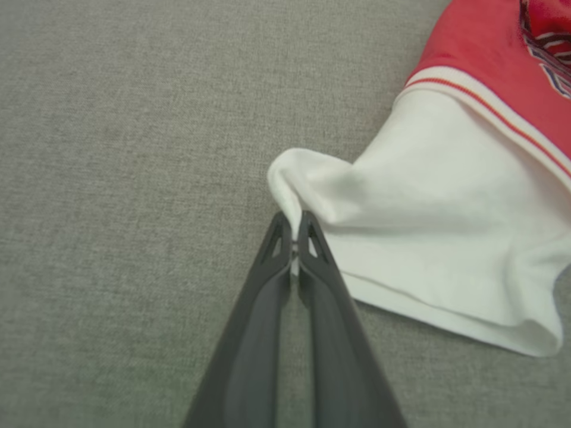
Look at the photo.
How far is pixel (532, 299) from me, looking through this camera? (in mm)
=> 103 millimetres
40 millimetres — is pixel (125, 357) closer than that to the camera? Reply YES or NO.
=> NO
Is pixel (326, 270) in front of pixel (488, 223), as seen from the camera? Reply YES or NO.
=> YES
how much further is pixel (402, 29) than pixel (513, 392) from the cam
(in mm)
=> 87 millimetres
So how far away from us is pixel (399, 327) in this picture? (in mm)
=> 106 millimetres
